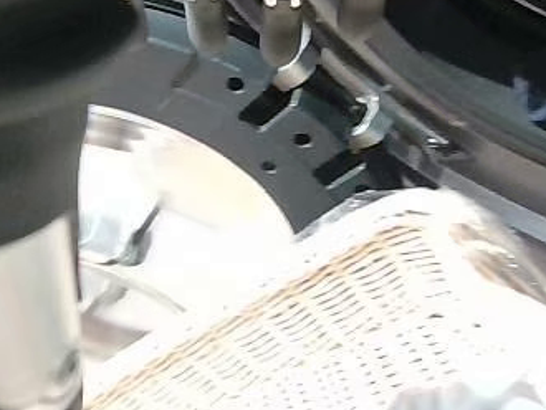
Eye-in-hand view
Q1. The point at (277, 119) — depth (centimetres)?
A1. Depth: 34.6 centimetres.

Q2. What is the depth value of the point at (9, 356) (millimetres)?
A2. I'd say 90 millimetres.

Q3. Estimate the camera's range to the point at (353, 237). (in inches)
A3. Around 11.2 inches.

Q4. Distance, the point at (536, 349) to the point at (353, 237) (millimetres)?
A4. Around 94 millimetres.

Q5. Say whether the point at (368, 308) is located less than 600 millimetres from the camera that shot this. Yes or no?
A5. yes

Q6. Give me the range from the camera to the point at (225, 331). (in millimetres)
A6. I'd say 319 millimetres.

